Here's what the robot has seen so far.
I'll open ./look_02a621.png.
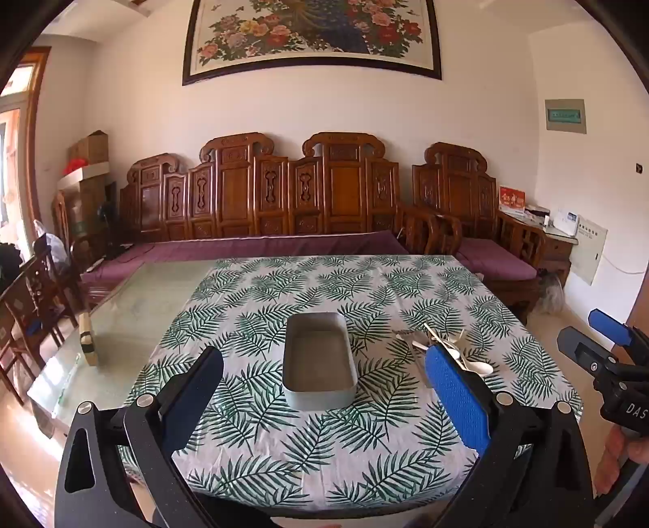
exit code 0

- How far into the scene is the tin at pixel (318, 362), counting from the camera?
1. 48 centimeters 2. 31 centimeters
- 1
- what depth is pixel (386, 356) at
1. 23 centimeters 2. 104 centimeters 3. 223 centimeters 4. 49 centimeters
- 4
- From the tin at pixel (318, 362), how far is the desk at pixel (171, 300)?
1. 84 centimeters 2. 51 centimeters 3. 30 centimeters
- 2
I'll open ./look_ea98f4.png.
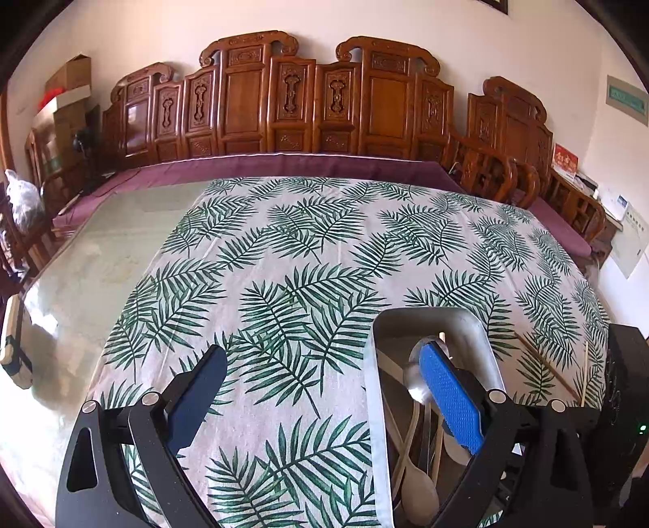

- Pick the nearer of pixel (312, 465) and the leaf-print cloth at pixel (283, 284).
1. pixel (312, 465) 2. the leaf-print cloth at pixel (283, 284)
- 1
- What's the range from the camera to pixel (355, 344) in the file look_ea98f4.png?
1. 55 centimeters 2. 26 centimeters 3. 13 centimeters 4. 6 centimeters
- 2
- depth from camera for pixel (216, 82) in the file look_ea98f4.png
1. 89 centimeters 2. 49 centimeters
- 1
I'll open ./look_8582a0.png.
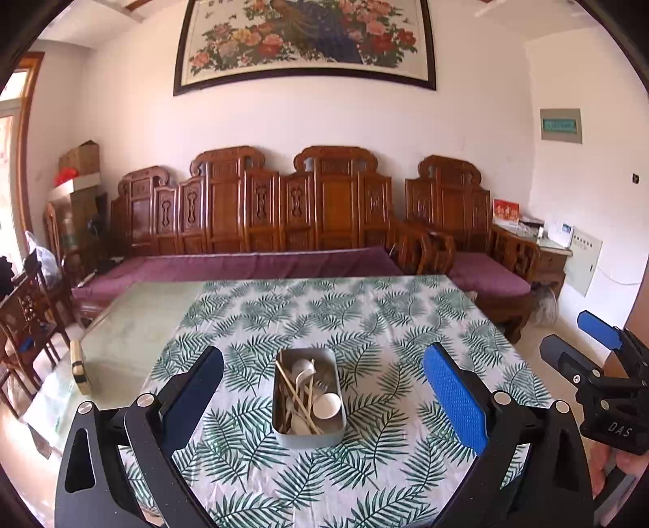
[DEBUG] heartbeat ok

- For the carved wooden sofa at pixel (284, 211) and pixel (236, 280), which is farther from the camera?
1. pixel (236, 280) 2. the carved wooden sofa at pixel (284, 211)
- 2
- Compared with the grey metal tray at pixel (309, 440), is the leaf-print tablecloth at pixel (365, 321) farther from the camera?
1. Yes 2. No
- 1
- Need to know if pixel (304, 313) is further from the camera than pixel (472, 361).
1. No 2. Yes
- 2
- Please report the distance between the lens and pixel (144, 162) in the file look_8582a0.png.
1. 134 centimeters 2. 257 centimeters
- 1
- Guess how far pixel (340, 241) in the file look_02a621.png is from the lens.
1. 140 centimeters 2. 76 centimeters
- 1
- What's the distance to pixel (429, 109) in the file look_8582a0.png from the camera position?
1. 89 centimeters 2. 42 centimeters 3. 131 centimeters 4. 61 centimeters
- 3
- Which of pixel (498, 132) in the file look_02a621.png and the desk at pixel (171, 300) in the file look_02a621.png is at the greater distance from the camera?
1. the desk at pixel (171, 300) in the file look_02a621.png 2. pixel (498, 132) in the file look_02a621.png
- 2
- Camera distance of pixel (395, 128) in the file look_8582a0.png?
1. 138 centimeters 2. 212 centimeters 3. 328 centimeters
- 1
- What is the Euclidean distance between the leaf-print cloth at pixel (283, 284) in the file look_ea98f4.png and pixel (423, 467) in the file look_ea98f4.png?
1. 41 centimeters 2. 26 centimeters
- 2
